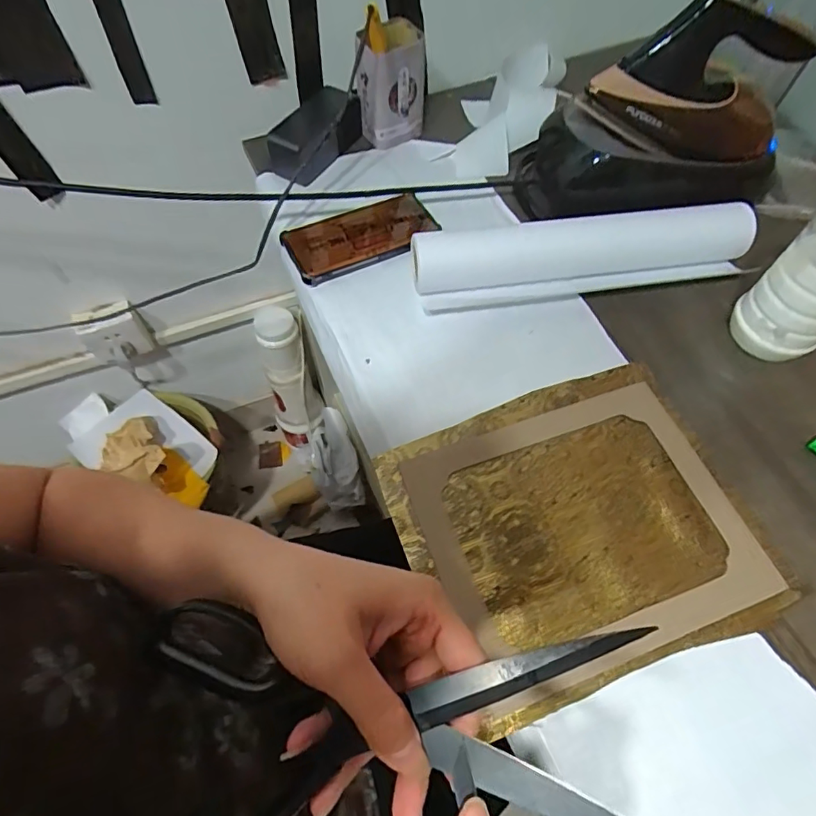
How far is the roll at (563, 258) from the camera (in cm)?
53.0
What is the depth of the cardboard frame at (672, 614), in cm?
41.6
